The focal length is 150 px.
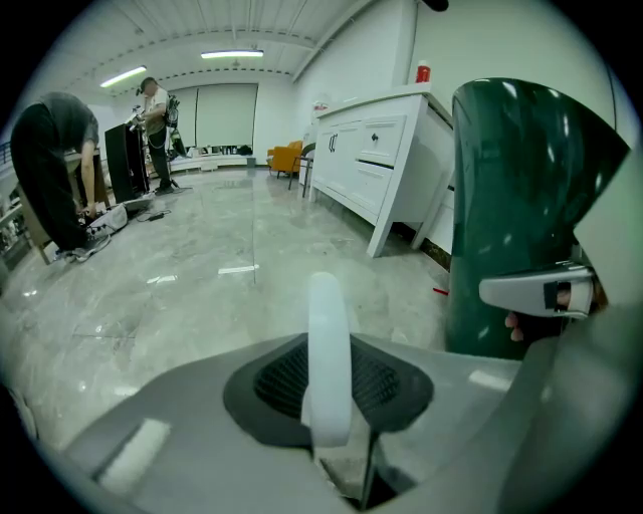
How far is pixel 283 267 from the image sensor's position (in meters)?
0.58

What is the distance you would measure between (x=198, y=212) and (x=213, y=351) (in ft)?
3.48

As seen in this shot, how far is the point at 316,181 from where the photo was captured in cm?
118.6

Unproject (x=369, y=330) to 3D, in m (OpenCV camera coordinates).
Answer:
(0.134, 0.217, 0.413)

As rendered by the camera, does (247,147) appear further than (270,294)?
Yes

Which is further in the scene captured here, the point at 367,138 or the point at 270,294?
the point at 367,138

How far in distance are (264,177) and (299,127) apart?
215.5 centimetres

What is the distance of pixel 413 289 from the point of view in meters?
0.59

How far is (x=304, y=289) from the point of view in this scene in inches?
20.07

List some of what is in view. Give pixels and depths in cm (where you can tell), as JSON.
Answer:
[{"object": "white cabinet", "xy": [378, 151], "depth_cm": 57.9}, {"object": "bathtub", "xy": [521, 200]}]

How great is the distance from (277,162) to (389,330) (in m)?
2.64

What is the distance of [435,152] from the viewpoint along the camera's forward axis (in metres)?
0.53

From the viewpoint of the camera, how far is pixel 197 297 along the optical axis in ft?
1.29

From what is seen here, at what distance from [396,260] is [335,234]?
1.239 feet

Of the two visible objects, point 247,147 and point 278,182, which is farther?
point 247,147

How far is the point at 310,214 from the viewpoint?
1.11 metres

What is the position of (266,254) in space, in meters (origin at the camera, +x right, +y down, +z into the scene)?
(-0.249, -0.014, 0.634)

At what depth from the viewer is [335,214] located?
1.20 meters
